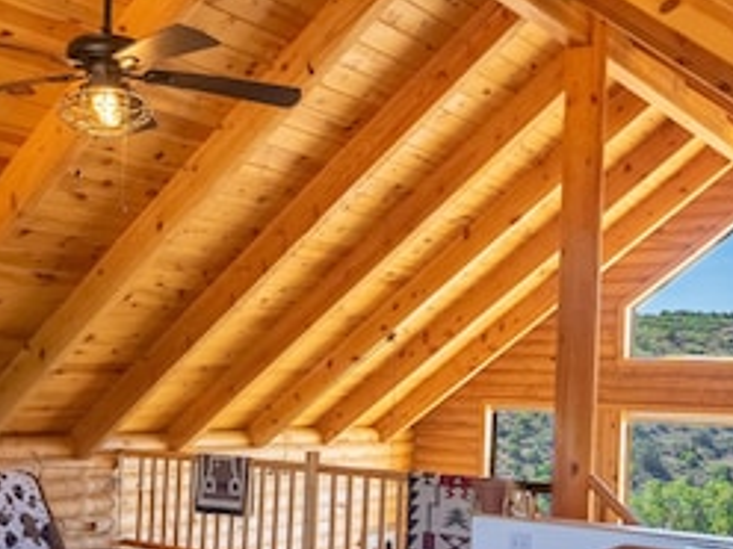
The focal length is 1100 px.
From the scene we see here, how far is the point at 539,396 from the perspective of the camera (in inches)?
412

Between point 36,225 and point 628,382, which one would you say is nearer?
point 36,225

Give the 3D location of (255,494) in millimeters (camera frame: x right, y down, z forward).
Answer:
(-861, 1712, 8435)

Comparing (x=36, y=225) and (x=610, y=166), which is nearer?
(x=36, y=225)

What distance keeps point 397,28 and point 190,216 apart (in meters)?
1.46

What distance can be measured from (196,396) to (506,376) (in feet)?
11.2

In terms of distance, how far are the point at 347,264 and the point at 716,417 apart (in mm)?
3736

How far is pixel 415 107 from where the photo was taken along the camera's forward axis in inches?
252

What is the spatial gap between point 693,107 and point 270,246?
2.63 meters

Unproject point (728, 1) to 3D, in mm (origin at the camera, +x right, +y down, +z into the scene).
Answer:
(640, -488, 2187)

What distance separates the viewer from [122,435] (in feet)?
27.2

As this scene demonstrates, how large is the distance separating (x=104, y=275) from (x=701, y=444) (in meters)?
5.72

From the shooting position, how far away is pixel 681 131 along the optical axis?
8680 mm

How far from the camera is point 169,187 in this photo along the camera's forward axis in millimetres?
5915

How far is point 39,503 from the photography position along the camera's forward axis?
6.19 m

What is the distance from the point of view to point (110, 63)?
329 cm

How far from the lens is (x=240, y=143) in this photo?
221 inches

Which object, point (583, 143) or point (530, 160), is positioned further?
point (530, 160)

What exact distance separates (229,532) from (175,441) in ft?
2.94

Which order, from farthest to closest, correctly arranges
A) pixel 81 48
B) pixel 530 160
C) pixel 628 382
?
pixel 628 382
pixel 530 160
pixel 81 48

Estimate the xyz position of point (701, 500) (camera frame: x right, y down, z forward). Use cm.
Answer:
(276, 191, 967)

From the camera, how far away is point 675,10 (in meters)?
2.73

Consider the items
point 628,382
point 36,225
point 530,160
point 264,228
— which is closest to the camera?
point 36,225
